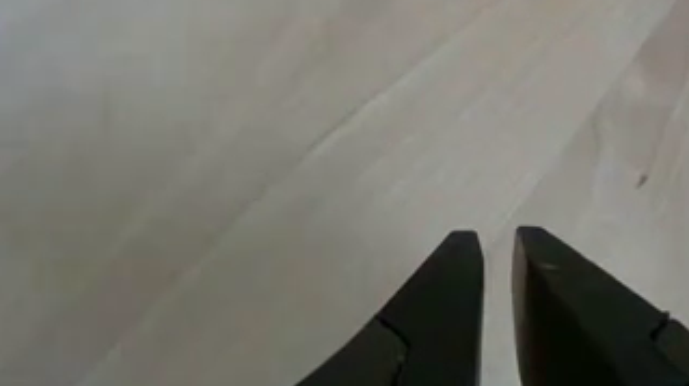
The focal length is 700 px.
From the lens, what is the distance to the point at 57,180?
107mm

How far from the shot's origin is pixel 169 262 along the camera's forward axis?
113 mm

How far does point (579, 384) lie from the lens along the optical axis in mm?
69

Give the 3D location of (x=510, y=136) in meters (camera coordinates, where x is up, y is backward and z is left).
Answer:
(0.011, -0.136, -0.033)

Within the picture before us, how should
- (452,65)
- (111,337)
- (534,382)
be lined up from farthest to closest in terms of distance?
(452,65) > (111,337) > (534,382)

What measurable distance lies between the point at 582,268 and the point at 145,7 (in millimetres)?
76

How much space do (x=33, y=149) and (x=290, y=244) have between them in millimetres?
42

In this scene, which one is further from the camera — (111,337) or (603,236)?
(603,236)

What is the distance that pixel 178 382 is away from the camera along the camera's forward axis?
114 millimetres

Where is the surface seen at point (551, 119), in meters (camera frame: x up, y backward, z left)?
(0.015, -0.140, -0.043)

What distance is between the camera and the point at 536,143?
139mm

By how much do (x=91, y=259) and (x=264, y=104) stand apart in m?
0.036

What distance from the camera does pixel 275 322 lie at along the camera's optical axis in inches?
4.72

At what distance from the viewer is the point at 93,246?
0.357 ft

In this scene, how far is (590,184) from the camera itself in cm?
14.4

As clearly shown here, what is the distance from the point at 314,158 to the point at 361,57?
0.067 feet

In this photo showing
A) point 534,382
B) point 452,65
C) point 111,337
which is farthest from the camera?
point 452,65

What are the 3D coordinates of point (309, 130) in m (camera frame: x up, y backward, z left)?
(0.011, -0.121, 0.006)

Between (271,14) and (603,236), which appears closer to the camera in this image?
(271,14)

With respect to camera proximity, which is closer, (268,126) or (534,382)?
(534,382)

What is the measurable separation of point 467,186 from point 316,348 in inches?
1.60

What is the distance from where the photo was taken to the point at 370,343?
69mm

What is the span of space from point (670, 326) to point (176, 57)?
0.082 m
